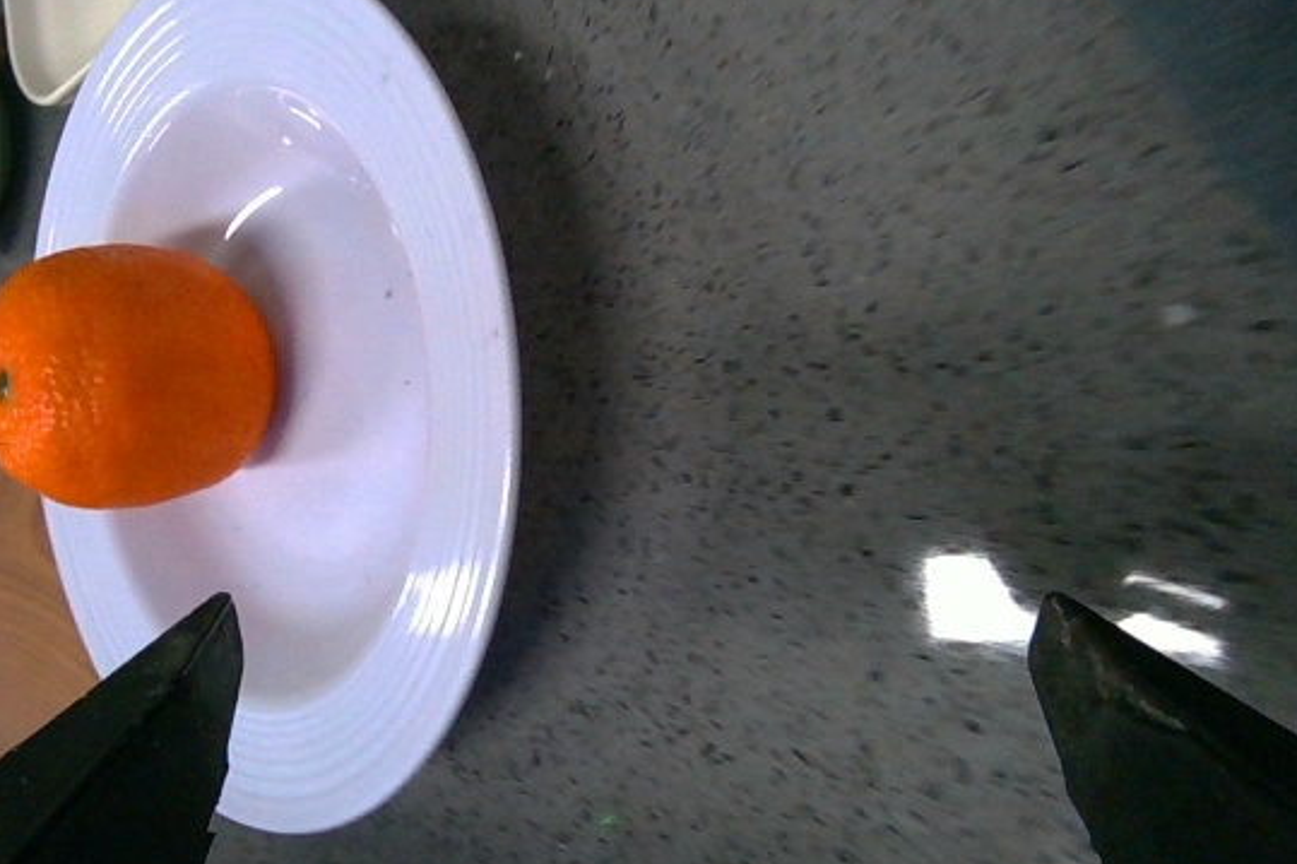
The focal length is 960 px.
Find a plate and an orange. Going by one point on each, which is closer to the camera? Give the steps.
Plate: at (261, 126), depth ≈ 25.8 cm
Orange: at (121, 391), depth ≈ 23.3 cm
Compare the depths: 23.3 < 25.8
Answer: orange
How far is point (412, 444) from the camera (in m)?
0.24
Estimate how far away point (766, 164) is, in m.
0.18
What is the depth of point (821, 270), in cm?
17.7
